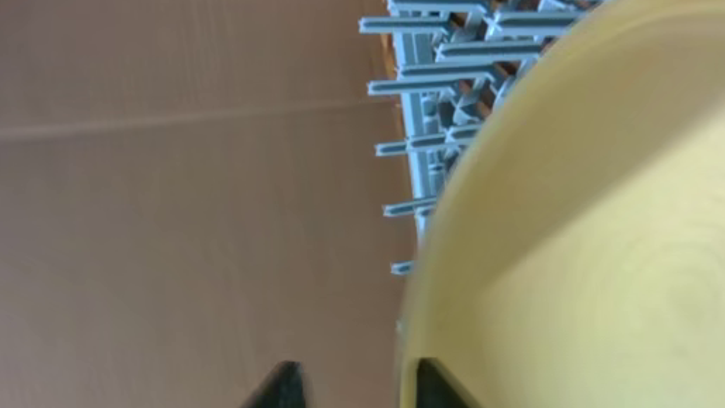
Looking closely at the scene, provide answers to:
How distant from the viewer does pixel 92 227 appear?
1.318 ft

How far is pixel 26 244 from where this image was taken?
380 millimetres

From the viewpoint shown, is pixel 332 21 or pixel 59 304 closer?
pixel 59 304

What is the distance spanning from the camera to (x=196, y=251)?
43.7 cm

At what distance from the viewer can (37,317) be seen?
38.1cm

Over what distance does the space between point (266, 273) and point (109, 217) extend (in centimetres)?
15.6

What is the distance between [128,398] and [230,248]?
0.166 metres

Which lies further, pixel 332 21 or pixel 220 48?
pixel 332 21

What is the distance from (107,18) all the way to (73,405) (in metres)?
0.351

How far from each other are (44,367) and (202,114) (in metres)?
0.268

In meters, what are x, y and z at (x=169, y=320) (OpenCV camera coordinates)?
(-0.184, 0.111, 0.425)

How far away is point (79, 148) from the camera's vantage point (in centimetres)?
40.0

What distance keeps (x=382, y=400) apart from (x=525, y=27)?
1.359 ft

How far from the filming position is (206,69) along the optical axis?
44.7cm

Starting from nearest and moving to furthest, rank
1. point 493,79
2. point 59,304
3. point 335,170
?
point 493,79, point 59,304, point 335,170

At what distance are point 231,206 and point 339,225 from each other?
0.384 feet

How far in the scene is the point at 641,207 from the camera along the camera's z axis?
111 mm

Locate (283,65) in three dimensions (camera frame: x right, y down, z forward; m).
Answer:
(-0.082, -0.144, 0.479)

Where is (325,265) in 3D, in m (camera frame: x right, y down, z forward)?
(-0.040, 0.066, 0.490)

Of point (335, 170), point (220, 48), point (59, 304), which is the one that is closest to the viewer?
point (59, 304)

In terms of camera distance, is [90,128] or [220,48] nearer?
[90,128]

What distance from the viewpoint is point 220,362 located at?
44.3 cm

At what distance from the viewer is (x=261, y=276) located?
0.462 metres
